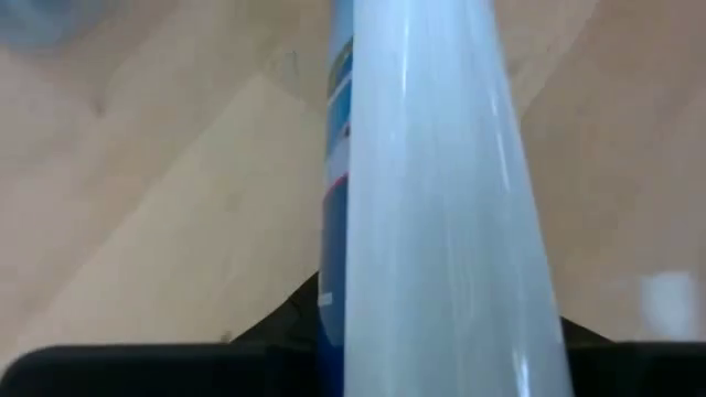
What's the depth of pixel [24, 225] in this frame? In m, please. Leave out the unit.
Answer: 0.124
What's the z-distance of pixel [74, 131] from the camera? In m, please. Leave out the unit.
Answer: 0.132
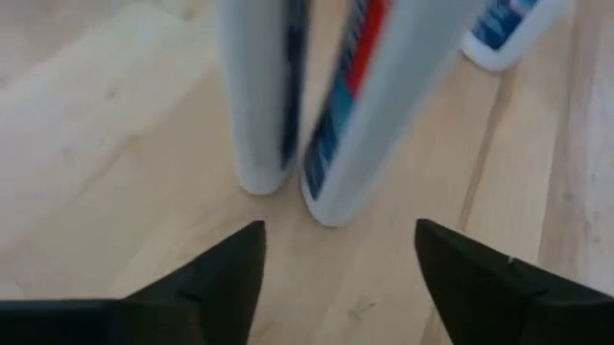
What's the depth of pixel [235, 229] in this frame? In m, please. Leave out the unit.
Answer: 0.165
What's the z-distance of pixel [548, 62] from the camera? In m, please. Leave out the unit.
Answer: 0.269
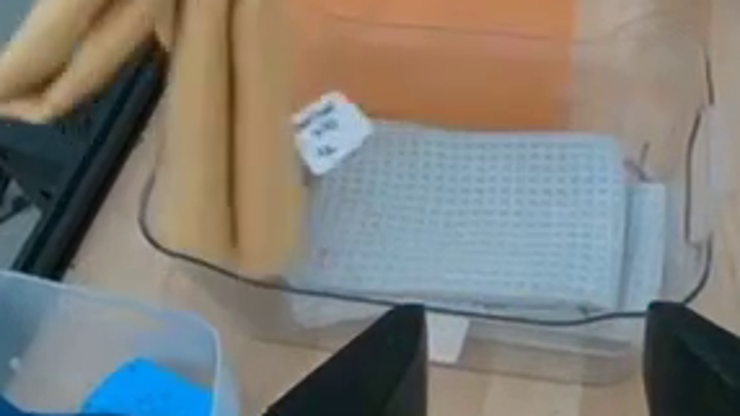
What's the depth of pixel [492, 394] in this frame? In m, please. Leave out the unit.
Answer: 0.423
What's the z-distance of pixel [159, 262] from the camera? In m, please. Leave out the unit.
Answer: 0.490
